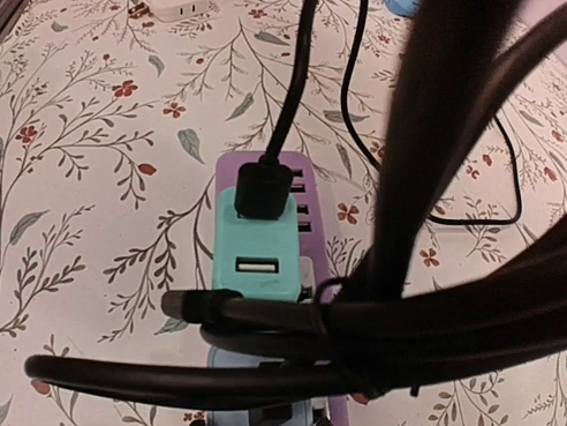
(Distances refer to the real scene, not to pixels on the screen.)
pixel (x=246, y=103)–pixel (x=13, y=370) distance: 217 millimeters
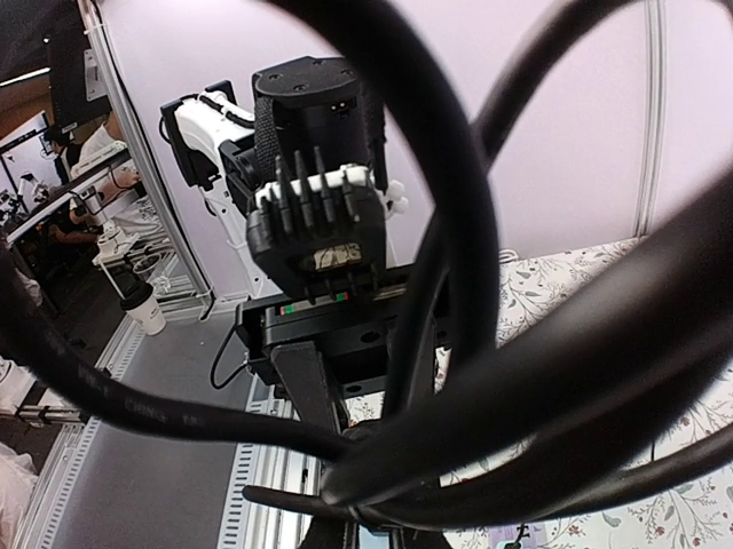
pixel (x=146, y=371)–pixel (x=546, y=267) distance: 847 millimeters
